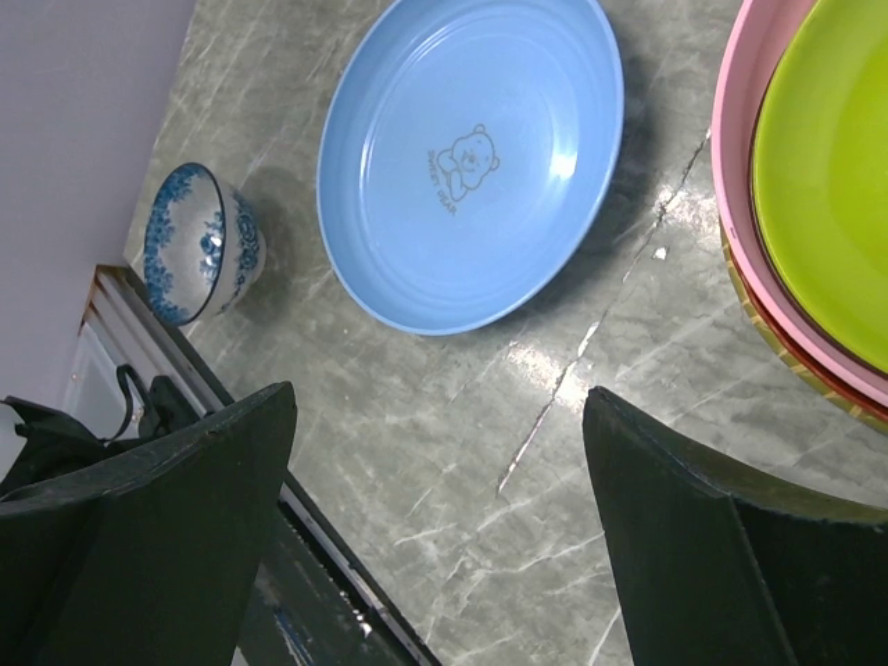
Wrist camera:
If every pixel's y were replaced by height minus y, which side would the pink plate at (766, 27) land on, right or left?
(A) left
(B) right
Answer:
(B) right
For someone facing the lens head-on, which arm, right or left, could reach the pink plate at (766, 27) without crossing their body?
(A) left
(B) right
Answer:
(A) left
